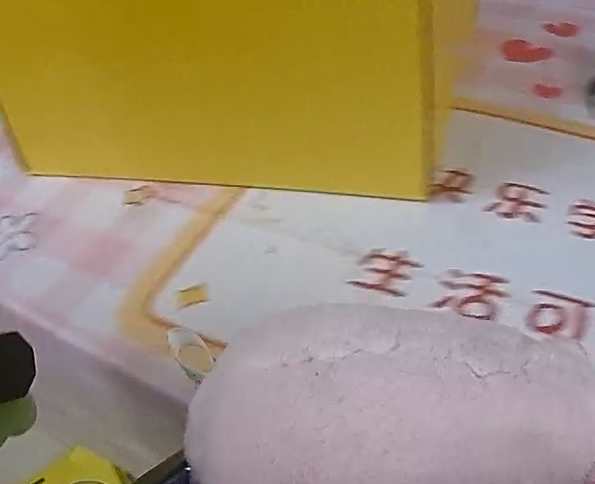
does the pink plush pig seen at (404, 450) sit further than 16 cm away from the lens No
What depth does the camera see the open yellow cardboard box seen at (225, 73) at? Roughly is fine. About 28 cm
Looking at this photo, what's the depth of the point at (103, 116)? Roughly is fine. About 33 cm
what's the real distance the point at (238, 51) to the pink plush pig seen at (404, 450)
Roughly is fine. About 21 cm
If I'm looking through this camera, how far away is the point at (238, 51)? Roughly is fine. About 27 cm
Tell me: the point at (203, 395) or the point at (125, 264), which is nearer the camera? The point at (203, 395)
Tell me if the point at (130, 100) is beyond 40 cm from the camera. No
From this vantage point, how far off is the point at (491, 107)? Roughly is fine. About 36 cm
